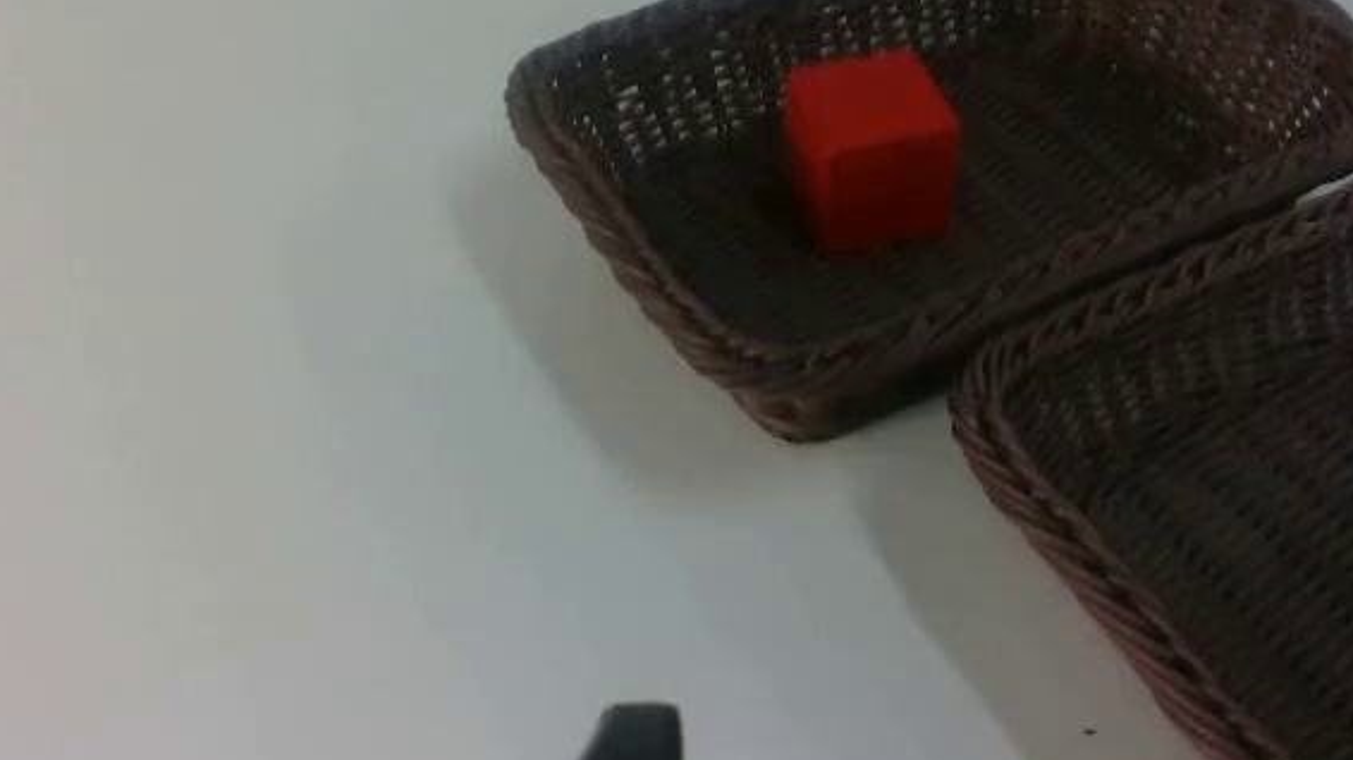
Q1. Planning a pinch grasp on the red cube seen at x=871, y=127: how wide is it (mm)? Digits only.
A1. 59

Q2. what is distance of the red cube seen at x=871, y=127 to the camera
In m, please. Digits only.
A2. 0.507

